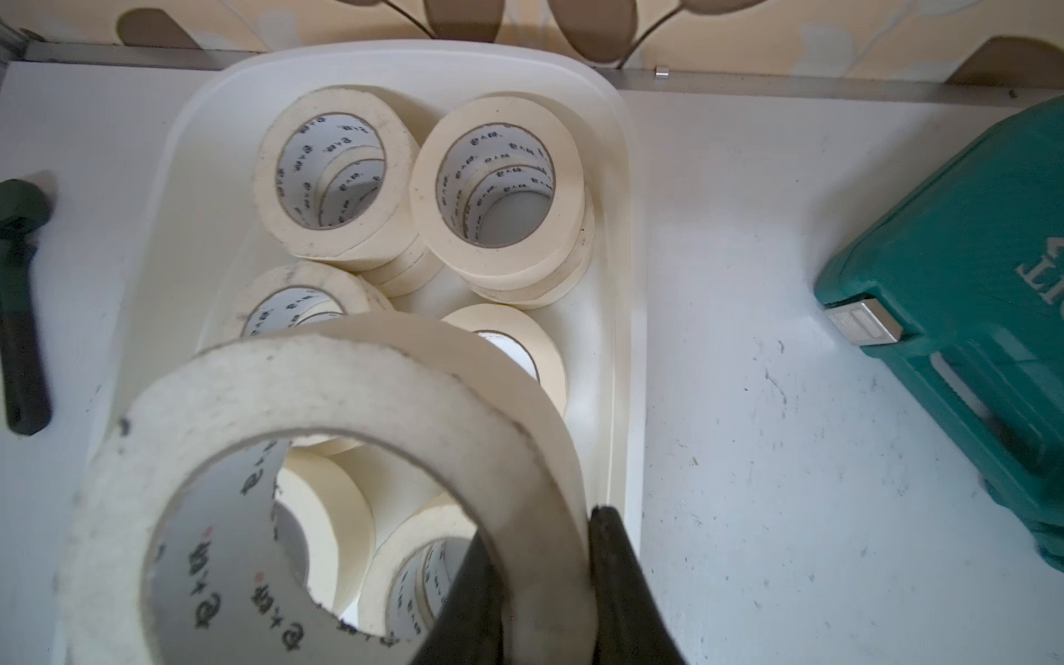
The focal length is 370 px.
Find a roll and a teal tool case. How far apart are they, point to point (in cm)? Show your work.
Roll: at (496, 178), depth ≈ 28.6 cm
Teal tool case: at (958, 259), depth ≈ 23.5 cm
Offset across the image ≈ 30.4 cm
Depth offset = 28.6 − 23.5 = 5.1 cm
Total distance = √(offset across the image² + depth offset²) = √(30.4² + 5.1²) = 30.8 cm
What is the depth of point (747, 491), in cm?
27.5
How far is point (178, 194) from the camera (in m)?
0.263
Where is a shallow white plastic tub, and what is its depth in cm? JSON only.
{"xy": [408, 70], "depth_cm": 26.2}
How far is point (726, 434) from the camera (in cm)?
28.1
